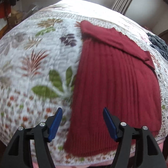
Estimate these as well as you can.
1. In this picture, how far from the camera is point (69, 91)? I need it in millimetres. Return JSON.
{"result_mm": 173}
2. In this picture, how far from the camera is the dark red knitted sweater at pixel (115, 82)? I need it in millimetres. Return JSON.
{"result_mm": 218}
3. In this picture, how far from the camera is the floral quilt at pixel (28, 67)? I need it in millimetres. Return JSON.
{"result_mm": 172}
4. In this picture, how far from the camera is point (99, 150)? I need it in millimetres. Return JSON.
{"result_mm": 137}
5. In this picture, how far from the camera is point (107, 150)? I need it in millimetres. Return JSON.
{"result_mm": 142}
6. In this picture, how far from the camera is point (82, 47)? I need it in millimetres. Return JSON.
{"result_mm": 222}
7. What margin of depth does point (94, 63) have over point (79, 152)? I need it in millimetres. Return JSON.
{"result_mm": 94}
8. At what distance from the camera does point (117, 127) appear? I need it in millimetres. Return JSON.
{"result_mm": 68}
